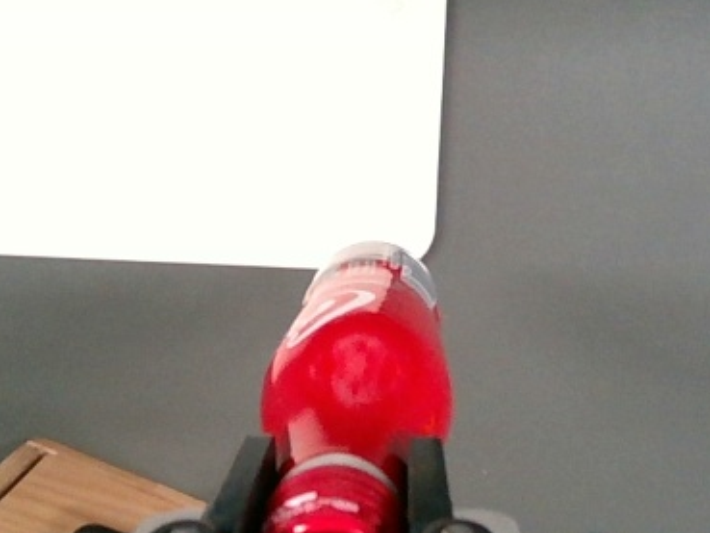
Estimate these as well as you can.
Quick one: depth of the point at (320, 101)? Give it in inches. 20.5 in
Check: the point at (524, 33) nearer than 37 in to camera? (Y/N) Y
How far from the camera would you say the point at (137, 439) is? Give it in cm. 58.3 cm
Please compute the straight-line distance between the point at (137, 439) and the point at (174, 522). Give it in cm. 49.4 cm
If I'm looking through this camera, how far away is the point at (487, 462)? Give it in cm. 57.9 cm
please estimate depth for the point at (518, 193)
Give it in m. 0.533 m
